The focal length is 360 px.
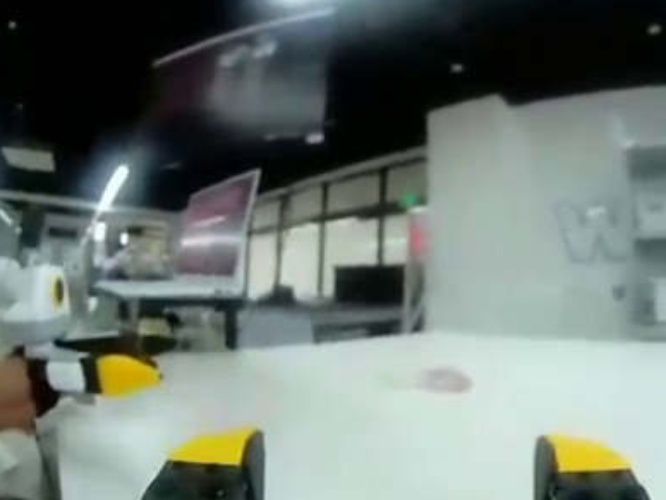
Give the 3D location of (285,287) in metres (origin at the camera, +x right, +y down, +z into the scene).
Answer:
(-0.381, 0.299, 2.902)

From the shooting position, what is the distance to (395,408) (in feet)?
1.361

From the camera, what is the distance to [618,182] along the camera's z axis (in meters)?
2.247

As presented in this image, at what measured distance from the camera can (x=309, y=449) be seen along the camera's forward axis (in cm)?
29.5

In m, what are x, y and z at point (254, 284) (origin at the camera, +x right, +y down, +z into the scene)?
(-1.200, 0.512, 5.472)

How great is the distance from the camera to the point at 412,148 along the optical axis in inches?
156.32

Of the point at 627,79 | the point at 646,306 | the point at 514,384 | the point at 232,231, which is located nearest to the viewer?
the point at 514,384

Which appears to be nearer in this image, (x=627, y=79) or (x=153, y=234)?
(x=627, y=79)

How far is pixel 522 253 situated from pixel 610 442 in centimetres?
287.5

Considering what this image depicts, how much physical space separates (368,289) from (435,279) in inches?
25.15

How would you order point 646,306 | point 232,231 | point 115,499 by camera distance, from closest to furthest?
point 115,499, point 232,231, point 646,306

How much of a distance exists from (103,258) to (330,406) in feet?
15.939

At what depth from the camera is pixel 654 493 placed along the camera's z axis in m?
0.136

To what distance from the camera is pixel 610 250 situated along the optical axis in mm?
2271

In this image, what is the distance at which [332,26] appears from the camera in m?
0.733

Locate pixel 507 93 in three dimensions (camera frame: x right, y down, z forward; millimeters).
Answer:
(1594, -1521, 2947)

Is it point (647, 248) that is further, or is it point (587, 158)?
point (587, 158)

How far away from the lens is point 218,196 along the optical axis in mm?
854

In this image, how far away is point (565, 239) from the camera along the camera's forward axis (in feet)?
8.346

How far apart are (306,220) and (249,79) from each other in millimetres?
4212

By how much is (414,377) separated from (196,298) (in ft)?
1.394

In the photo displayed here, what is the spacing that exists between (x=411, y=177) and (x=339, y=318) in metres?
2.119

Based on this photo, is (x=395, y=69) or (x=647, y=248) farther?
(x=395, y=69)
